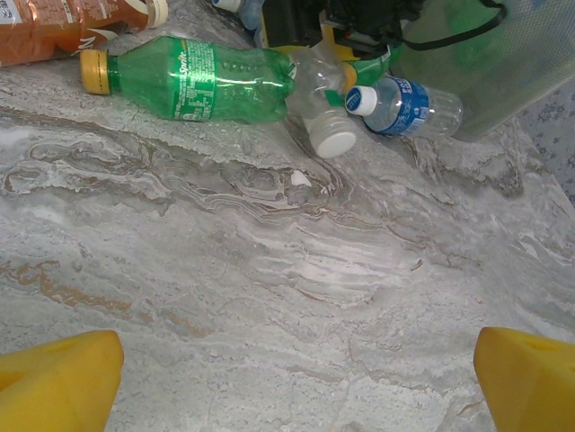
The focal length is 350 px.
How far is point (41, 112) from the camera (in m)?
0.244
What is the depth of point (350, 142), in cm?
32.0
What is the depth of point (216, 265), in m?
0.254
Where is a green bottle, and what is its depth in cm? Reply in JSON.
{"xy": [178, 78], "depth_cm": 25.4}
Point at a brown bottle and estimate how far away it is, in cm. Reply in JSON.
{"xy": [39, 29], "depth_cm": 22.2}
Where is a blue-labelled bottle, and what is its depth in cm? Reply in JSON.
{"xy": [396, 107], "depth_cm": 38.5}
